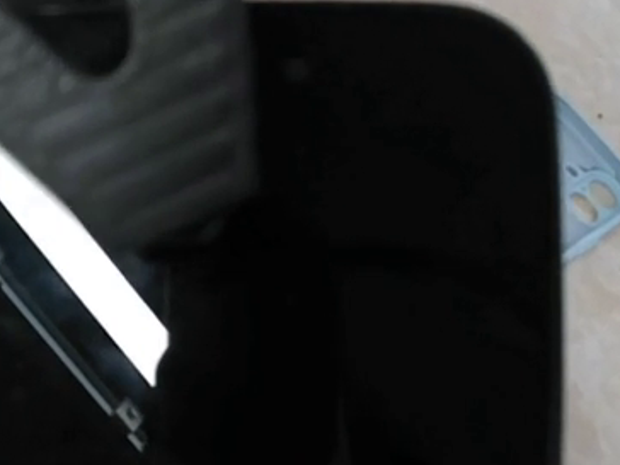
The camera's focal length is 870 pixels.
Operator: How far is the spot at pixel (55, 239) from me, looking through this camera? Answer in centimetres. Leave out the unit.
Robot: 8.6
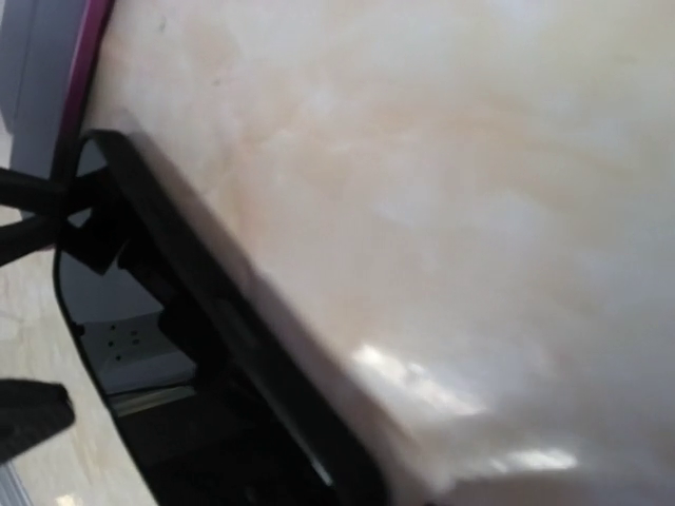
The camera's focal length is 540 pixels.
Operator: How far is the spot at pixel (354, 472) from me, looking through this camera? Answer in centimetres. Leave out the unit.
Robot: 10.0
